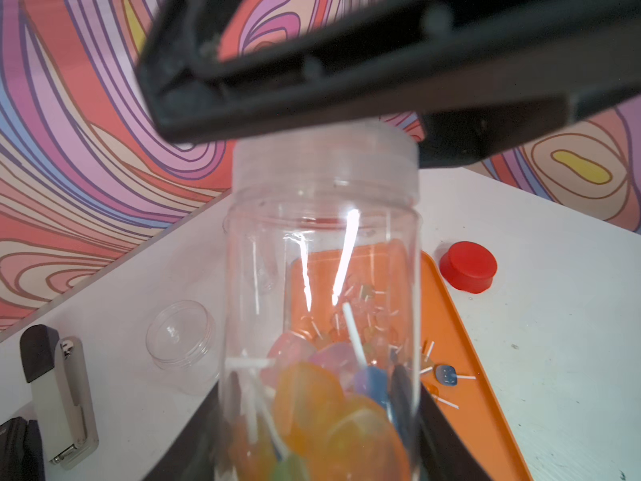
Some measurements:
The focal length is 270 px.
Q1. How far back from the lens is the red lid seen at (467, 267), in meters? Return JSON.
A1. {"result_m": 0.397}

